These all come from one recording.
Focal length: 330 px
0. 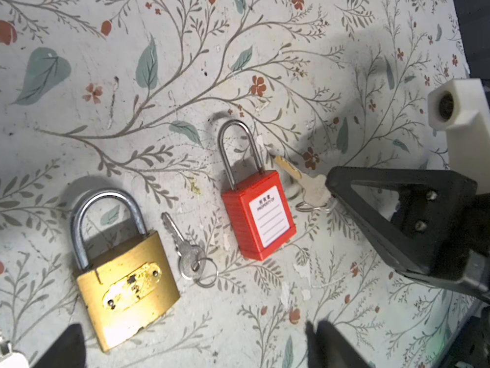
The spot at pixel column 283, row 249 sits 0.264 metres from the camera.
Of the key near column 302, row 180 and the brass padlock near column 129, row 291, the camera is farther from the key.
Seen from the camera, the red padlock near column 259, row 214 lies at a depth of 0.222 metres.
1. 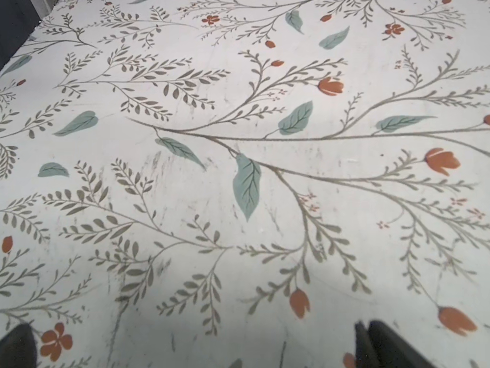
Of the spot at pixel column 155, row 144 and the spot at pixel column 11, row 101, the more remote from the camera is the spot at pixel column 11, row 101.
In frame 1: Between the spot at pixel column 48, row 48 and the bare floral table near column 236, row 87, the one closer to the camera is the bare floral table near column 236, row 87.
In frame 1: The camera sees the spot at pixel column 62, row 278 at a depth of 0.158 metres.
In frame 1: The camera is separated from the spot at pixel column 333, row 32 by 0.254 metres.
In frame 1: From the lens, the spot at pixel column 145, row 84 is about 0.237 metres away.
